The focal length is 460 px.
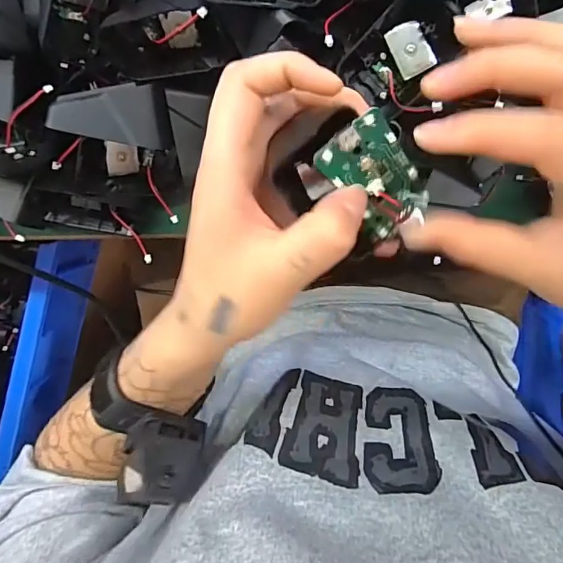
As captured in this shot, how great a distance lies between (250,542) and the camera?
8.96 inches

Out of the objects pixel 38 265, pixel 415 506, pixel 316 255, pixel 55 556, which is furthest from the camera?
pixel 38 265

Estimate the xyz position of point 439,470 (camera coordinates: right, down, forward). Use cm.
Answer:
(8.8, 9.9, 26.1)

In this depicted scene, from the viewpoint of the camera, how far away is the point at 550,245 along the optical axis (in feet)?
0.557

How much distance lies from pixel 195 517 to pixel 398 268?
0.321 m

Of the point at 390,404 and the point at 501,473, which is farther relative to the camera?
the point at 390,404

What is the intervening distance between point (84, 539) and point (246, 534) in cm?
10.2

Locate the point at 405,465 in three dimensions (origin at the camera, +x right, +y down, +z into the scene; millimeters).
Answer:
(71, 99, 268)

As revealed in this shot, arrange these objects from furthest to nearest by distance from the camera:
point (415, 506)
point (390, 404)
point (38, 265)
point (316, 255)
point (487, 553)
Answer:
point (38, 265)
point (390, 404)
point (415, 506)
point (487, 553)
point (316, 255)

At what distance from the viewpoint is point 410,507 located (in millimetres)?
242

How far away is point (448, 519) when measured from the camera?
0.759ft

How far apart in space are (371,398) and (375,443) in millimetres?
34

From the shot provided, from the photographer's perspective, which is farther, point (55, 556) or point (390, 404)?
point (390, 404)

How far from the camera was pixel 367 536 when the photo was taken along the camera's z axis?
23.6 centimetres

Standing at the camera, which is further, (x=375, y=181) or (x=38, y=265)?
(x=38, y=265)

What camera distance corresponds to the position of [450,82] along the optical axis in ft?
0.500

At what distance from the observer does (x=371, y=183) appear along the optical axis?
18.6cm

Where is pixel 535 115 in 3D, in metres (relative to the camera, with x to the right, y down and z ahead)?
(0.084, -0.055, 0.137)

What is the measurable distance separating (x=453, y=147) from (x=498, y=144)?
15 mm

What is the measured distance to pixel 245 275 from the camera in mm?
186

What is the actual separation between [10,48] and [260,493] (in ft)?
0.914

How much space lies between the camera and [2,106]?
0.272m

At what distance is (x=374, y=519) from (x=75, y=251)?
18.36 inches
